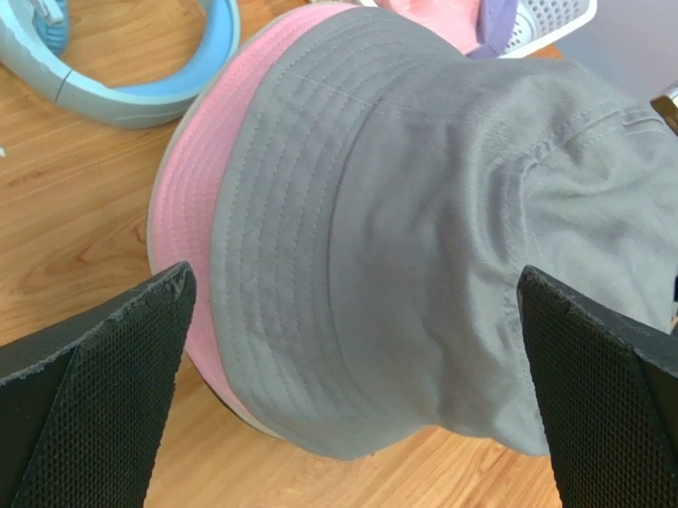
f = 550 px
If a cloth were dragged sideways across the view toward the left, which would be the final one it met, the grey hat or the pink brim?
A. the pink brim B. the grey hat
A

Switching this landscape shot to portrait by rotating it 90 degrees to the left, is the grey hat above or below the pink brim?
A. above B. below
A

